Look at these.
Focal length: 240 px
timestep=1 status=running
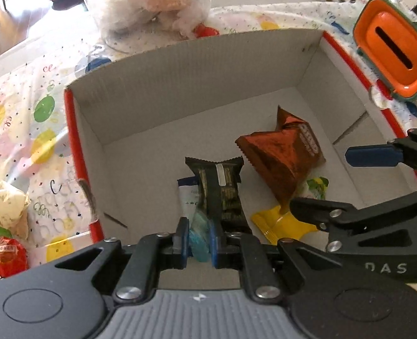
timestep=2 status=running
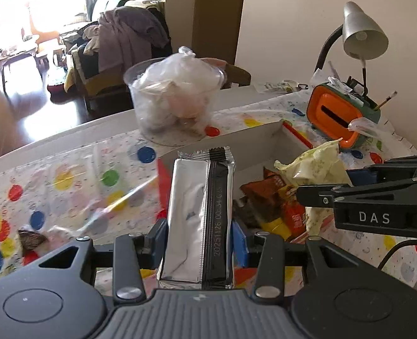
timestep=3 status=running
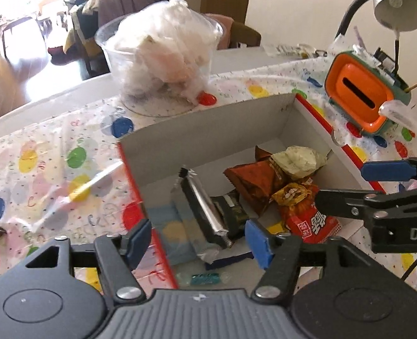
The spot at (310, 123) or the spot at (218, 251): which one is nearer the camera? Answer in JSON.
{"result": "spot at (218, 251)"}
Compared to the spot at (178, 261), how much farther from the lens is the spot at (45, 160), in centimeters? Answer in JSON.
{"result_cm": 7.1}
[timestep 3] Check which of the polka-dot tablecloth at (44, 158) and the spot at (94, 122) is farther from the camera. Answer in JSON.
{"result": "spot at (94, 122)"}
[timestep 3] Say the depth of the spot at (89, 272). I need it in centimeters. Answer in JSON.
{"result_cm": 26.1}
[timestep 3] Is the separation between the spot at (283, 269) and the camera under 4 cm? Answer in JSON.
{"result": false}
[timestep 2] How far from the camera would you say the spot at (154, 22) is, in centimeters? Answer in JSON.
{"result_cm": 163.3}
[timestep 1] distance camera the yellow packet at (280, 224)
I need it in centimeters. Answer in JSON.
{"result_cm": 22.2}
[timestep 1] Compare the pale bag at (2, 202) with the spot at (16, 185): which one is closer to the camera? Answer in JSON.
{"result": "pale bag at (2, 202)"}
